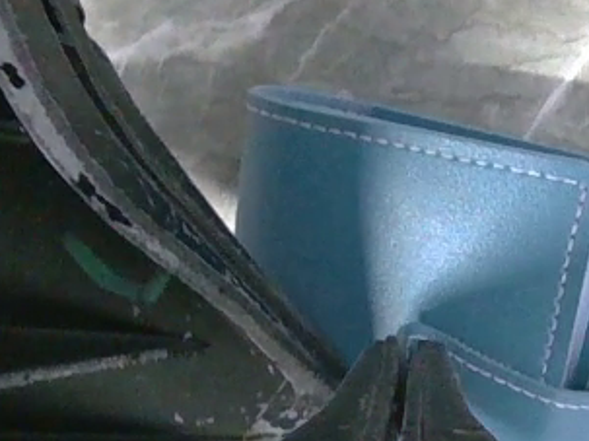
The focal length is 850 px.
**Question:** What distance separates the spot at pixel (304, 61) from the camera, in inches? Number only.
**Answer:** 6.9

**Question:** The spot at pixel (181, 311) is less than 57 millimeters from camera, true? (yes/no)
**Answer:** no

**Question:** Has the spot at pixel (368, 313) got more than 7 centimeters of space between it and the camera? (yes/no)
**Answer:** yes

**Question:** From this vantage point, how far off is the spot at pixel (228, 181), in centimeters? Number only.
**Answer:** 19.1

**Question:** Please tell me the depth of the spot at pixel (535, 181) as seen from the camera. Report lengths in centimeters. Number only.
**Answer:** 13.7

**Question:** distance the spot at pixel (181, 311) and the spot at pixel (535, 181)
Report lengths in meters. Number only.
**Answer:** 0.061

